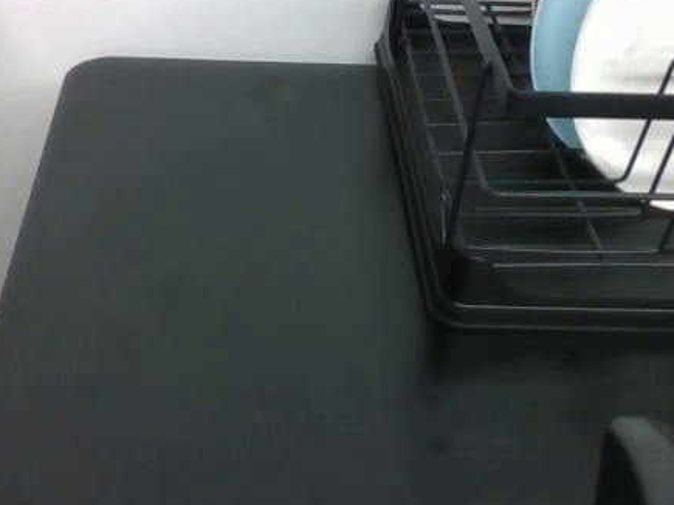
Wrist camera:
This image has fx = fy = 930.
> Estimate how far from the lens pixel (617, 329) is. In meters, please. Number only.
0.486
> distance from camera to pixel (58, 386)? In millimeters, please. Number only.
427
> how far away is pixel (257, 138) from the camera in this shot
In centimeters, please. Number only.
60.3
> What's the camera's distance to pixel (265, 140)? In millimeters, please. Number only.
602
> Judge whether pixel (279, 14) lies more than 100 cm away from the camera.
No.
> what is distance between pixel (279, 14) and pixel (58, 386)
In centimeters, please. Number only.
35.0
